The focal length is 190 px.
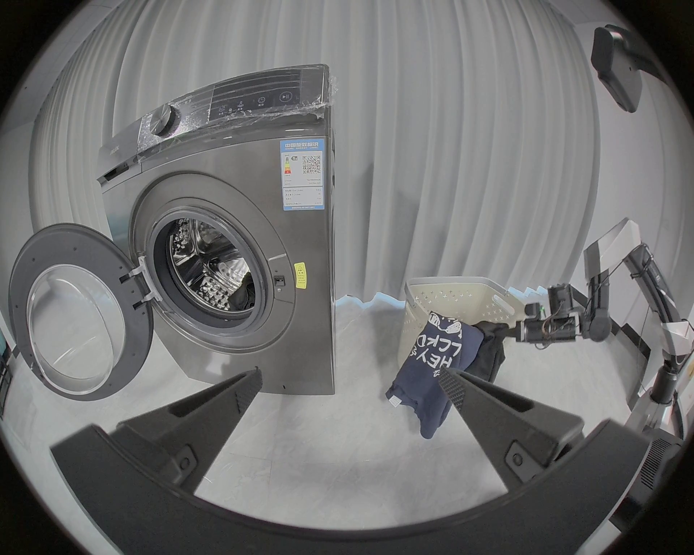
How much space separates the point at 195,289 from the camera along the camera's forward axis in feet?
1.89

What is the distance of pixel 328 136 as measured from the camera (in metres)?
0.24

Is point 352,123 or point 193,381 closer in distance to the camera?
point 193,381

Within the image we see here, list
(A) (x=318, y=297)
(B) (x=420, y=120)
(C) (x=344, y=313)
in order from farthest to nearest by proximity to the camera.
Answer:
(C) (x=344, y=313), (B) (x=420, y=120), (A) (x=318, y=297)

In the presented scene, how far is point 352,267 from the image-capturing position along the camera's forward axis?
100.1 centimetres

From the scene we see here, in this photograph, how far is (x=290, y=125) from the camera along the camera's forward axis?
8.67 inches

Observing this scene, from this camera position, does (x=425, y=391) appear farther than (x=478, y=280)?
No

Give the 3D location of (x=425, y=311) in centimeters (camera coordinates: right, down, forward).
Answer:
(19.7, 8.8, 44.7)

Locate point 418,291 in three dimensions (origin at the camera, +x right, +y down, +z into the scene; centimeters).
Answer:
(24.1, 5.1, 60.6)

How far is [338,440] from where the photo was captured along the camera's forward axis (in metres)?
0.45

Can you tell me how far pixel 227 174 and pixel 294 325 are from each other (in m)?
0.32

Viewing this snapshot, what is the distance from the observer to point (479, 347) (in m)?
0.38

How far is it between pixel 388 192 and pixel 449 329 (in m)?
0.68

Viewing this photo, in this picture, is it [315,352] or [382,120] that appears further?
[382,120]

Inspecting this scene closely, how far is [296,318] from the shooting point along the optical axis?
392mm

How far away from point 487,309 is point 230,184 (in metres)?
0.86

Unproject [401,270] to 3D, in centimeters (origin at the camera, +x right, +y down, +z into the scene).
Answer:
(29.3, -3.6, 98.1)

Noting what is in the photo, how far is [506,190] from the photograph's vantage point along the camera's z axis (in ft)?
2.50

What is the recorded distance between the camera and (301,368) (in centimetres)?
48.2

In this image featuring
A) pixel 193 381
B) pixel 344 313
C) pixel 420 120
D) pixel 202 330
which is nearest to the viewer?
pixel 202 330

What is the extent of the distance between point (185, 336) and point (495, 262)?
1.48 meters

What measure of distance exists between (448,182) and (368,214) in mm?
420

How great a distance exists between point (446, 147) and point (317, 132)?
787mm
